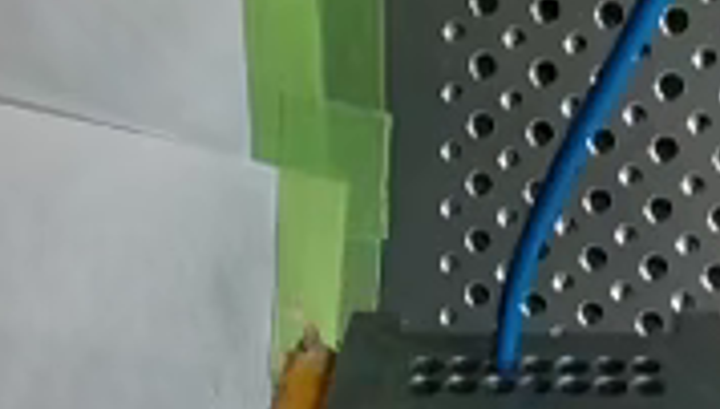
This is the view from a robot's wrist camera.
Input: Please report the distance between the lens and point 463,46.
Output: Maybe 384 millimeters.
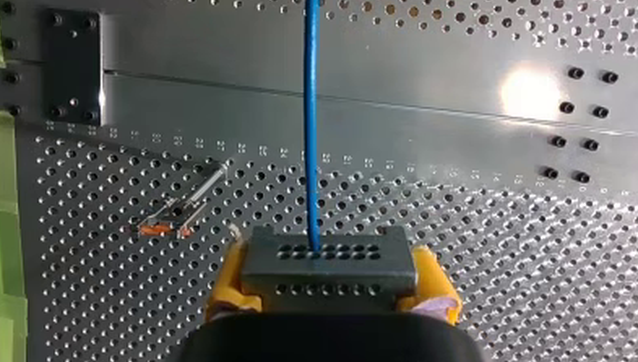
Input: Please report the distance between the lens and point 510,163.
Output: Maybe 452 millimeters.
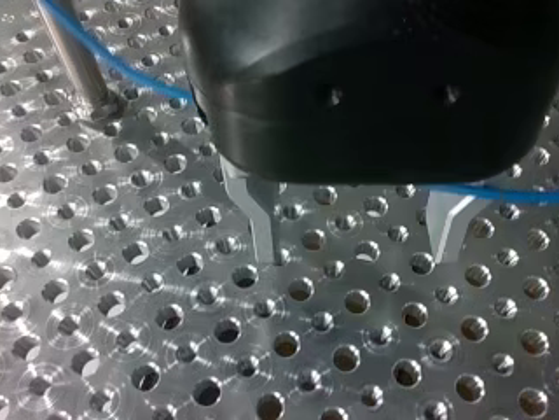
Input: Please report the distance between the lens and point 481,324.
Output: Maybe 176 millimeters.
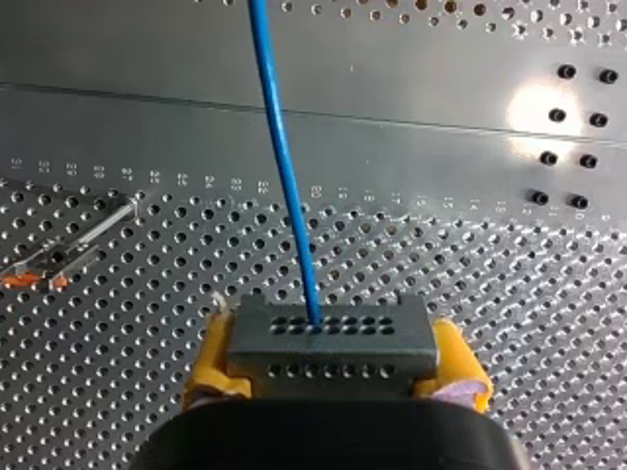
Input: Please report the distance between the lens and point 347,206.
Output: Maybe 445 millimeters.
